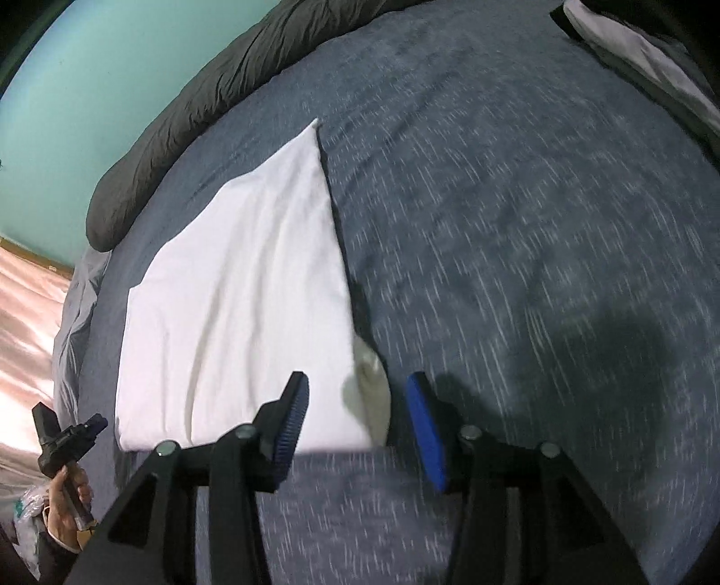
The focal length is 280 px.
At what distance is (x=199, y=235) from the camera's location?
12.52 inches

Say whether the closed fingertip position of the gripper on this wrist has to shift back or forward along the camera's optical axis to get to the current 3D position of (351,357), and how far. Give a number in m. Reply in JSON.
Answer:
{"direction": "forward", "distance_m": 0.030}

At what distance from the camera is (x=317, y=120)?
30.4cm

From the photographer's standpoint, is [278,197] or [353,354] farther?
[278,197]

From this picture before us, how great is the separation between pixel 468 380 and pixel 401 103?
0.927 feet

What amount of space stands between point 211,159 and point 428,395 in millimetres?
625

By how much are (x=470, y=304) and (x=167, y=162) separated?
1025mm

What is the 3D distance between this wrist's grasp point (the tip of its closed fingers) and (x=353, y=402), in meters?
0.027

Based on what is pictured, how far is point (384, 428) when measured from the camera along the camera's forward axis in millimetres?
144

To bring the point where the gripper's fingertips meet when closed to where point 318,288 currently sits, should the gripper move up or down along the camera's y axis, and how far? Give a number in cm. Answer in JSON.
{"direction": "up", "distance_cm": 5.0}

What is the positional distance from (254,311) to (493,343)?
17.7 cm

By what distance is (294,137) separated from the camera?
320mm

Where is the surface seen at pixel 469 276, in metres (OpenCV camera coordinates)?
(0.064, -0.019, 0.150)

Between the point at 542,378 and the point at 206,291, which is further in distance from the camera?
the point at 206,291

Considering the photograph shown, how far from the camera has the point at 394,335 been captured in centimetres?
16.4

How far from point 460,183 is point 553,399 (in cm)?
15.2

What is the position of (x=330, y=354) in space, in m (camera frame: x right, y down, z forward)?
(-0.017, 0.028, 0.167)

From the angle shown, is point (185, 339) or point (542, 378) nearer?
point (542, 378)

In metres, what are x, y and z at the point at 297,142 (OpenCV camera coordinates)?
(-0.073, -0.200, 0.287)

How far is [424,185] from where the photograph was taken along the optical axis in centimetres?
18.9

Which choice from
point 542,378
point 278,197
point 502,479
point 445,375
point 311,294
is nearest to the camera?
point 502,479

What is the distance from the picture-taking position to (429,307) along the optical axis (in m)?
0.157

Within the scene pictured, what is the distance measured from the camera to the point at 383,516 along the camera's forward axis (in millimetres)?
121

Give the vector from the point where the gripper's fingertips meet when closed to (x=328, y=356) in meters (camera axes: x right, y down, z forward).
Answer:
(-0.019, -0.007, 0.037)

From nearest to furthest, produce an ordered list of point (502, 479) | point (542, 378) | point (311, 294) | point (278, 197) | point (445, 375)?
1. point (502, 479)
2. point (542, 378)
3. point (445, 375)
4. point (311, 294)
5. point (278, 197)

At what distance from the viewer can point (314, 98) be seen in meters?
0.353

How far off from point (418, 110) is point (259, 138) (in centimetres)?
29.4
